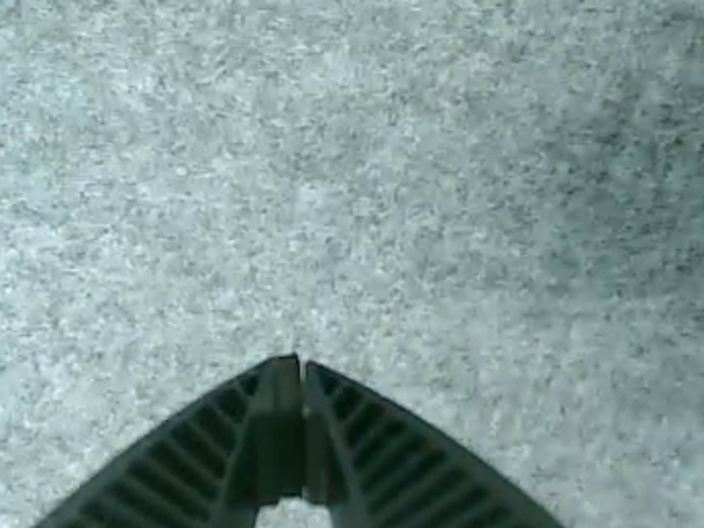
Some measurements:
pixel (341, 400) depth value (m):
0.12
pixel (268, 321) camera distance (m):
0.22
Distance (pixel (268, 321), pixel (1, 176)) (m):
0.08
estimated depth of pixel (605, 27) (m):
0.20
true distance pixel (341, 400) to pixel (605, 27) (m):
0.12
